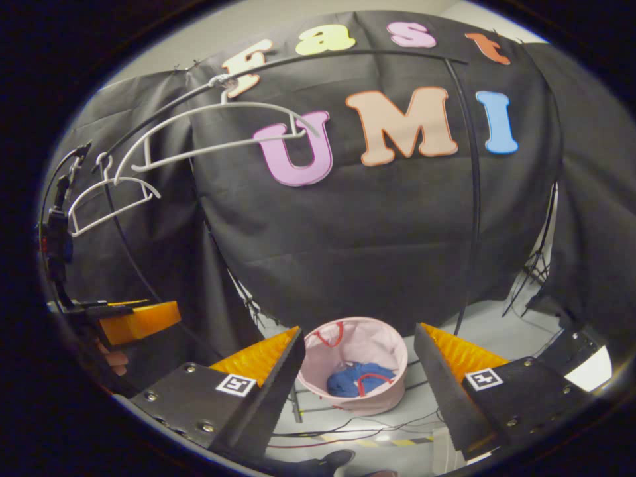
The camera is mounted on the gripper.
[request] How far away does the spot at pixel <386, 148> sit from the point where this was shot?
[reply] Somewhere near 0.63 meters.
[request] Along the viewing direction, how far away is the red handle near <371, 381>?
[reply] 0.69 meters, roughly.
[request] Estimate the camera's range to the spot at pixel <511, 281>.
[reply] Close to 0.81 meters.
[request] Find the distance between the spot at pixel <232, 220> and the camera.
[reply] It's about 0.88 meters away.
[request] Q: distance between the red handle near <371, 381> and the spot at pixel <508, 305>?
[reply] approx 1.02 meters
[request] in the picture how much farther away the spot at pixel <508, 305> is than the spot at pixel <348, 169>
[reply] Estimated 0.17 meters.
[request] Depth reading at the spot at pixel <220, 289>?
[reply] 0.93 meters or so.
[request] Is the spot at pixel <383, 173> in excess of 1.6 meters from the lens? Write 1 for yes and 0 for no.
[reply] 0
